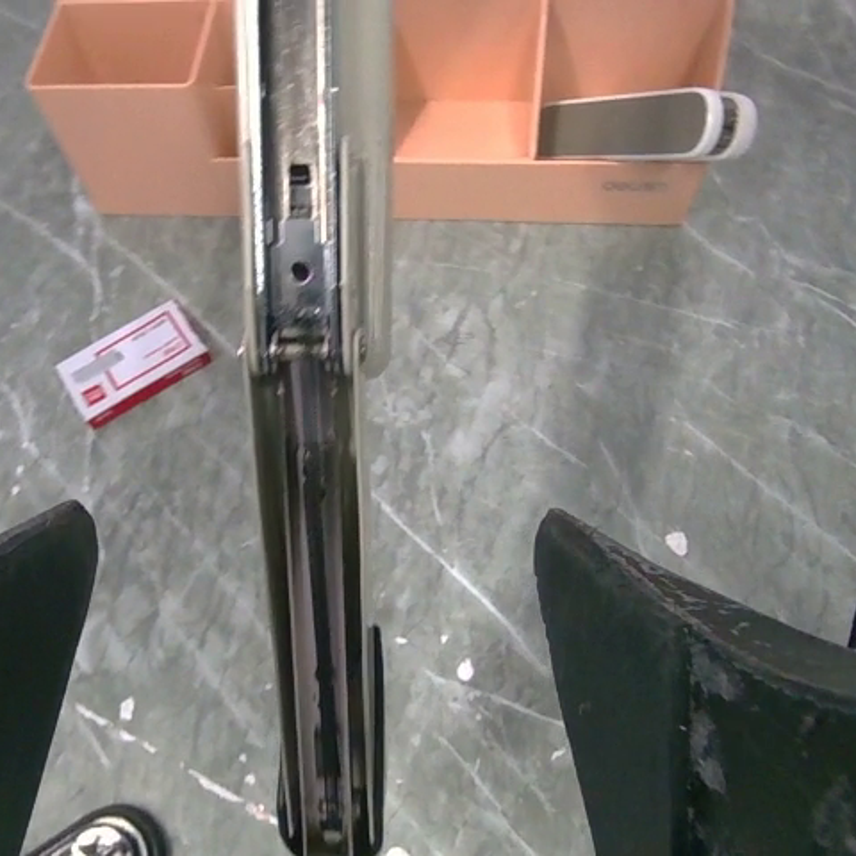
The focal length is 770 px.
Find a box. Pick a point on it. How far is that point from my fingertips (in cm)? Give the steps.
Where the fingertips would meet: pixel (312, 523), depth ≈ 14.9 cm
Box: pixel (148, 355), depth ≈ 38.3 cm
Ahead = object depth - fingertip depth = 38.3 - 14.9 = 23.4 cm
Right of the fingertips ≈ -9.1 cm
Down from the fingertips ≈ -5.6 cm
Straight-line distance = √(ahead² + right² + down²) = √(23.4² + (-9.1)² + (-5.6)²) = 25.7 cm
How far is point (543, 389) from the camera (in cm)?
36.6
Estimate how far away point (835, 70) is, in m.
0.434
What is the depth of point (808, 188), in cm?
40.1
